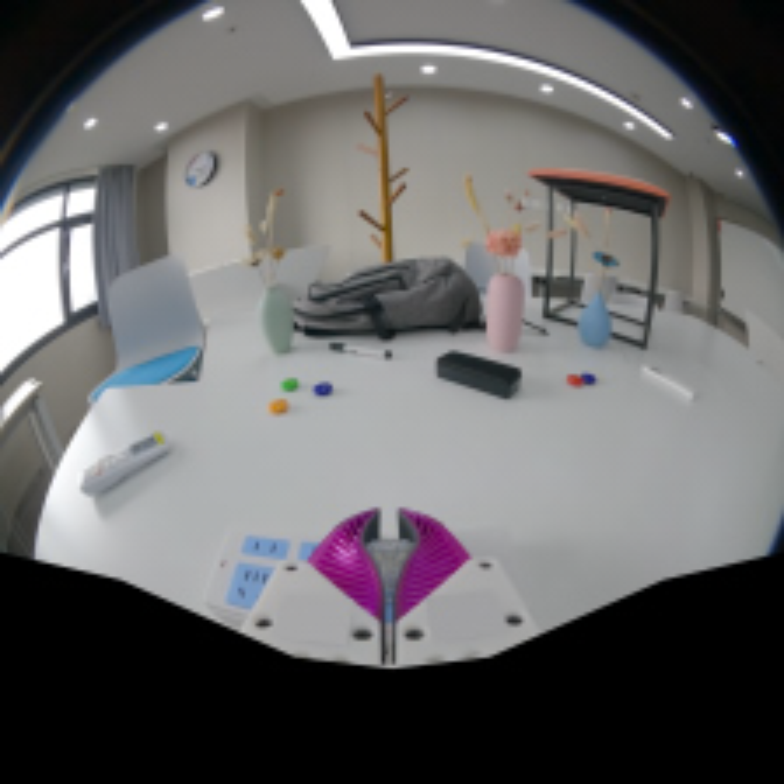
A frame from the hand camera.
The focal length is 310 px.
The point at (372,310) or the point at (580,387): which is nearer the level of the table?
the point at (580,387)
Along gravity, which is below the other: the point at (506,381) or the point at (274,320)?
the point at (506,381)
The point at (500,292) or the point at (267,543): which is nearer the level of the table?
the point at (267,543)
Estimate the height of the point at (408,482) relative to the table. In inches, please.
about 0.0 in
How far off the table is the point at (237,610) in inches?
about 1.3 in
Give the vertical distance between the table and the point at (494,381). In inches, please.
about 1.0 in
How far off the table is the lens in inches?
about 8.6 in
